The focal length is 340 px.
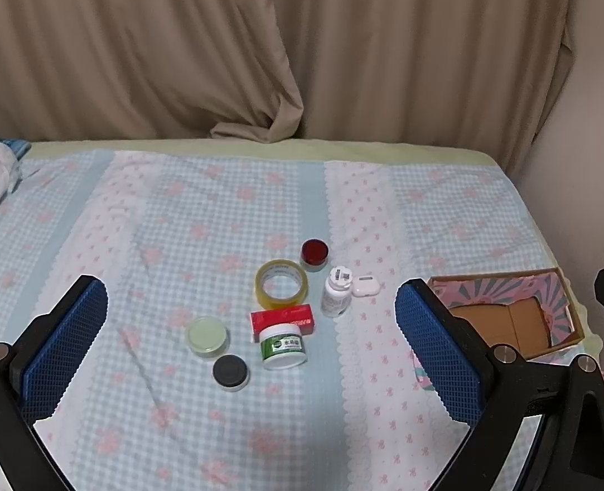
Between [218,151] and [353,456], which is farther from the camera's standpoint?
[218,151]

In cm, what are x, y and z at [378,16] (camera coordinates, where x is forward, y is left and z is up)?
(70.4, -21.3, 55.4)

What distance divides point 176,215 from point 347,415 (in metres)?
0.553

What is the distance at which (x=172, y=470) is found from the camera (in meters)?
0.387

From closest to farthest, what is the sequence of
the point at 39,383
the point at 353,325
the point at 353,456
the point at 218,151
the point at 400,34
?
1. the point at 39,383
2. the point at 353,456
3. the point at 353,325
4. the point at 400,34
5. the point at 218,151

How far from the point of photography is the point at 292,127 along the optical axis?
875 millimetres

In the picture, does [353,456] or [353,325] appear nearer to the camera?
[353,456]

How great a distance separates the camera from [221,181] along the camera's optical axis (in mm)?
839

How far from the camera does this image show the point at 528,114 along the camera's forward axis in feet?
2.878

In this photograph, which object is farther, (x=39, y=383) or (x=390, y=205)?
(x=390, y=205)

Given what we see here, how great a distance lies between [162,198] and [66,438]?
587 millimetres

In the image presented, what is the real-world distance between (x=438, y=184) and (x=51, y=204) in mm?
1041

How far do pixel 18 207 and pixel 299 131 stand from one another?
834 mm

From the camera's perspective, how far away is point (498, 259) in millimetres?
699

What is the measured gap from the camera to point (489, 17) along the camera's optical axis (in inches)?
27.56

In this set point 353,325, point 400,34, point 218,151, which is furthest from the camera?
point 218,151

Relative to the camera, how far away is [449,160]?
3.219ft

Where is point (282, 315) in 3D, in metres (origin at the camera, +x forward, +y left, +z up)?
(0.545, 0.029, -0.113)

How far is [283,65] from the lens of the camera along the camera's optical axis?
2.316ft

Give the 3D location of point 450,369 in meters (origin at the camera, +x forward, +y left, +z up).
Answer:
(0.085, -0.041, -0.035)

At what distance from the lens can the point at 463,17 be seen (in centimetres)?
69.6

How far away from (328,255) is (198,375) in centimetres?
34.4

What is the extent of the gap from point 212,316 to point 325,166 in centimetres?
51.9
